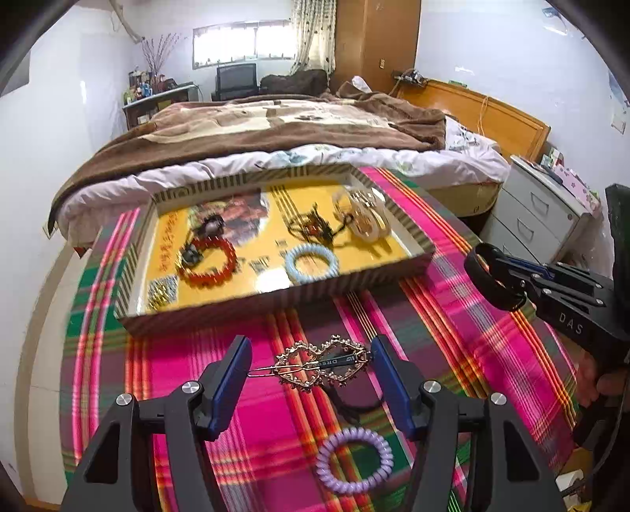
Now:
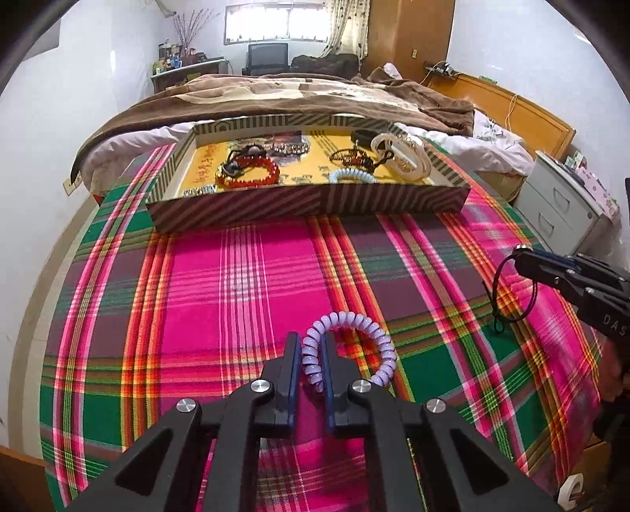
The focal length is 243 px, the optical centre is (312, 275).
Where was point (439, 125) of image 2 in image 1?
[409, 141]
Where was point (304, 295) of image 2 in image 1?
[266, 403]
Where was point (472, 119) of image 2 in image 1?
[443, 128]
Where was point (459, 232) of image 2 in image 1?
[422, 301]
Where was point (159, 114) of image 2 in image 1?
[126, 160]
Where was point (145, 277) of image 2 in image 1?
[130, 384]
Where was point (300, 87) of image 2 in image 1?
[267, 113]
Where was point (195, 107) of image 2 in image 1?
[162, 148]
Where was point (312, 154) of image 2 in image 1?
[270, 222]
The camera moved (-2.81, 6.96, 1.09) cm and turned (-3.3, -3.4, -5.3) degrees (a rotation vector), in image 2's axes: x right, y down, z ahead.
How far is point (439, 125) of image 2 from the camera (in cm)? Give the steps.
Same point in image 1: (409, 141)
Lens distortion: too large to triangulate
Depth ≈ 77.3 cm
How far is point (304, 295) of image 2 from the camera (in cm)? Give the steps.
Same point in image 1: (266, 403)
Lens distortion: too large to triangulate
Depth ≈ 15.7 cm
